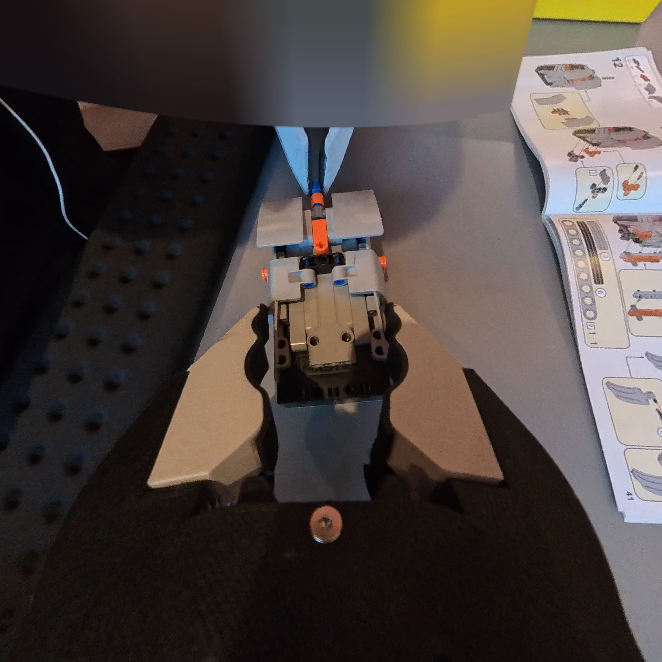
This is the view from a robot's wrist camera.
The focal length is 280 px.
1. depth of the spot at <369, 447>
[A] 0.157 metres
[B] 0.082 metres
[A] 0.157 metres
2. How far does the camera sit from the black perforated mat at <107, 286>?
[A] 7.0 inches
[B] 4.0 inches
[A] 7.0 inches
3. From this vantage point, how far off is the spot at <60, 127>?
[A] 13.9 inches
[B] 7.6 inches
[B] 7.6 inches
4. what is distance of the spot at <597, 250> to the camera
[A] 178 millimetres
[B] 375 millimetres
[A] 178 millimetres
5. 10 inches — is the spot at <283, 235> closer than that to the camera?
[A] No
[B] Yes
[B] Yes
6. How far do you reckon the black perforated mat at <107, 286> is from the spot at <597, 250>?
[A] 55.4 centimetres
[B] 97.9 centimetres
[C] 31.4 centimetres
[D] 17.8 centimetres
[C] 31.4 centimetres
